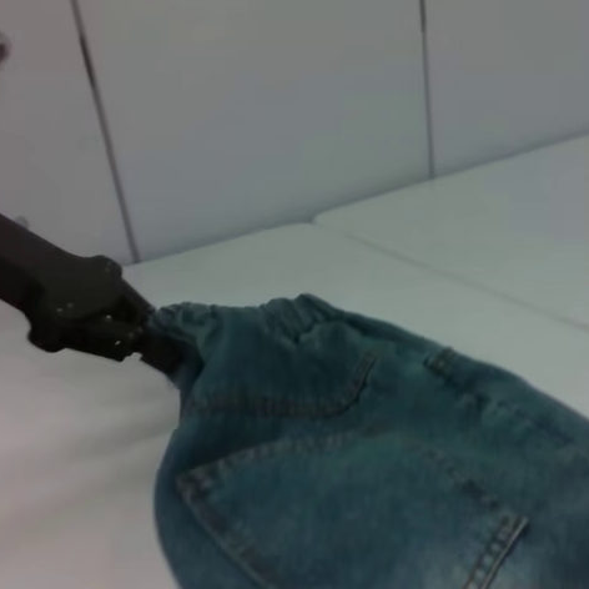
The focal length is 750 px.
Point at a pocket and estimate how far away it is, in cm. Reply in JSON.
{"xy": [348, 511], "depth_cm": 36.8}
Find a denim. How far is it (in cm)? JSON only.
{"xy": [348, 454], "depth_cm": 41.1}
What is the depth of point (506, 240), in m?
0.728
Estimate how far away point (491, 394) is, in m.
0.427
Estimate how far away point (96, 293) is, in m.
0.465
